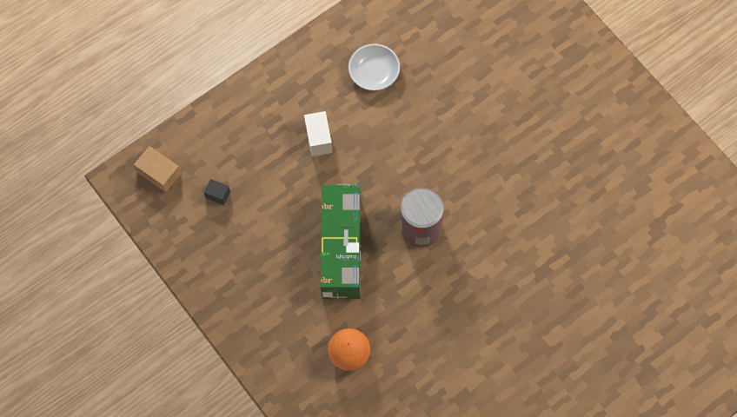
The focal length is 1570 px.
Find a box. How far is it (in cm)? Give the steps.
Pixel: (341, 241)
Opposite edges: (340, 185), (340, 298)
Apparent span = 298 - 185 = 113 px
Actual span ≈ 20.0 cm
Distance from the camera = focal length × actual span / apparent span = 1570 × 20.0 / 113 = 277.9 cm
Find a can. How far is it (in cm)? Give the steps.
Pixel: (421, 217)
Opposite edges: (401, 217), (442, 217)
Apparent span = 442 - 401 = 41 px
Actual span ≈ 7.2 cm
Distance from the camera = focal length × actual span / apparent span = 1570 × 7.2 / 41 = 275.7 cm
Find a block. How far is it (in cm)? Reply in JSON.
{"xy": [216, 192], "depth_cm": 281.9}
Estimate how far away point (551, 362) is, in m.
2.728
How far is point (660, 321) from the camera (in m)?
2.751
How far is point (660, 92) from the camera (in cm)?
290.6
